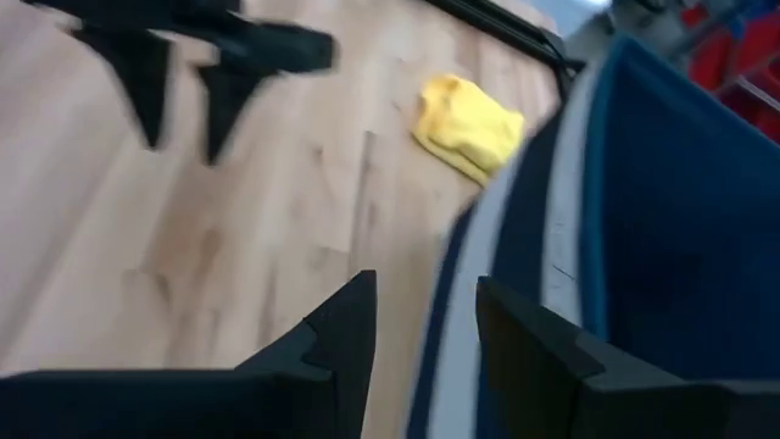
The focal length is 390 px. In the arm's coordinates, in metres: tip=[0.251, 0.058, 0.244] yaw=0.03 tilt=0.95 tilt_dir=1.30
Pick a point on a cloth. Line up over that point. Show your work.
Cloth: at (467, 129)
Where the gripper would land: (281, 395)
Gap right in the picture: about 0.192 m
Gap up in the picture: about 0.329 m
Picture right, in the arm's axes = (cos(yaw), sin(yaw)) = (cos(0.03), sin(0.03)) = (1.000, 0.030)
Picture up, in the arm's axes = (-sin(yaw), cos(yaw)) = (-0.030, 1.000)
Move = gap right * picture right + gap up * picture up = 0.192 * (1.000, 0.030) + 0.329 * (-0.030, 1.000) = (0.182, 0.335) m
Target = tip + move = (0.251, 0.058) + (0.182, 0.335) = (0.433, 0.393) m
Length of the move = sqrt(0.182^2 + 0.335^2) = 0.381 m
Lined up before the move (within 0.02 m)? 0.381 >= 0.02, so no
